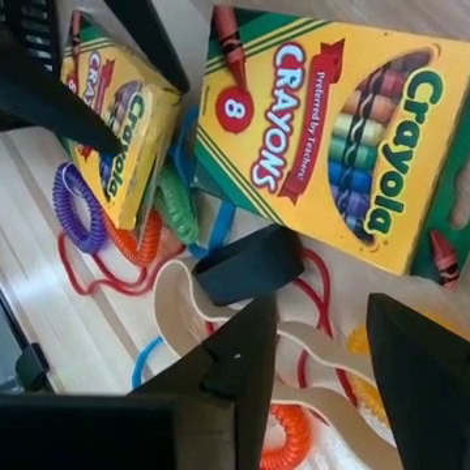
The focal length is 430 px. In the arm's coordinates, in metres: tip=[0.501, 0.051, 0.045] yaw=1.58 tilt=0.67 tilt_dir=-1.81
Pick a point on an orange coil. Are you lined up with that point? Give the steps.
Orange coil: pixel (291, 449)
Going straight down, the gripper lands at: (385, 274)
Offset right in the picture ≈ -0.042 m
Offset up in the picture ≈ -0.090 m
Picture right, in the arm's axes = (cos(yaw), sin(yaw)) = (cos(1.58), sin(1.58)) = (-0.009, 1.000)
Picture up, in the arm's axes = (-sin(yaw), cos(yaw)) = (-1.000, -0.009)
Move = offset right · picture right + offset up · picture up = -0.042 · (-0.009, 1.000) + (-0.090) · (-1.000, -0.009) = (0.090, -0.041) m
Target = tip + move = (0.501, 0.051) + (0.090, -0.041) = (0.591, 0.010) m
Length of the move = √(0.090² + (-0.041)²) = 0.099 m
Lined up (within 0.02 m)? 0.099 ≥ 0.02, so no
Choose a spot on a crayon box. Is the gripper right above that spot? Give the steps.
Crayon box: pixel (336, 142)
Going straight down, the gripper lands at: (385, 274)
Offset right in the picture ≈ -0.019 m
Offset up in the picture ≈ 0.042 m
Picture right, in the arm's axes = (cos(yaw), sin(yaw)) = (cos(1.58), sin(1.58)) = (-0.009, 1.000)
Picture up, in the arm's axes = (-sin(yaw), cos(yaw)) = (-1.000, -0.009)
Move = offset right · picture right + offset up · picture up = -0.019 · (-0.009, 1.000) + 0.042 · (-1.000, -0.009) = (-0.042, -0.019) m
Target = tip + move = (0.501, 0.051) + (-0.042, -0.019) = (0.459, 0.032) m
Length of the move = √((-0.042)² + (-0.019)²) = 0.046 m
Lined up (within 0.02 m)? 0.046 ≥ 0.02, so no
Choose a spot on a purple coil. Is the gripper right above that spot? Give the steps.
Purple coil: pixel (89, 239)
Going straight down, the gripper lands at: (385, 274)
Offset right in the picture ≈ -0.191 m
Offset up in the picture ≈ -0.014 m, after correcting for the viewing angle (in raw pixels, the point is above the landing spot)
Picture right, in the arm's axes = (cos(yaw), sin(yaw)) = (cos(1.58), sin(1.58)) = (-0.009, 1.000)
Picture up, in the arm's axes = (-sin(yaw), cos(yaw)) = (-1.000, -0.009)
Move = offset right · picture right + offset up · picture up = -0.191 · (-0.009, 1.000) + (-0.014) · (-1.000, -0.009) = (0.016, -0.191) m
Target = tip + move = (0.501, 0.051) + (0.016, -0.191) = (0.517, -0.140) m
Length of the move = √(0.016² + (-0.191)²) = 0.192 m
Lined up (within 0.02 m)? 0.192 ≥ 0.02, so no
